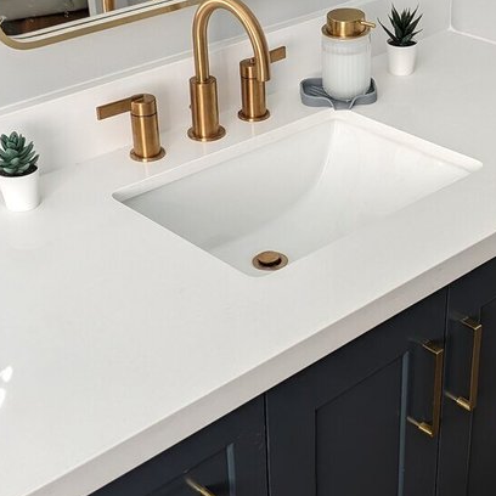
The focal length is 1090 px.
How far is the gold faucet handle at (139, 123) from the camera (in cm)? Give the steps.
Endpoints: (96, 115), (158, 115)
True size ≈ 9.0 cm
Size in pixels = 158 - 96 = 62 px
Depth = focal length * true size / size in pixels = 1090 * 9.0 / 62 = 158.2 cm
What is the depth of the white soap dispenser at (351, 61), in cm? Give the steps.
Endpoints: (350, 7), (345, 103)
True size ≈ 15.3 cm
Size in pixels = sqrt((350 - 345)^2 + (103 - 7)^2) = 96 px
Depth = focal length * true size / size in pixels = 1090 * 15.3 / 96 = 173.7 cm
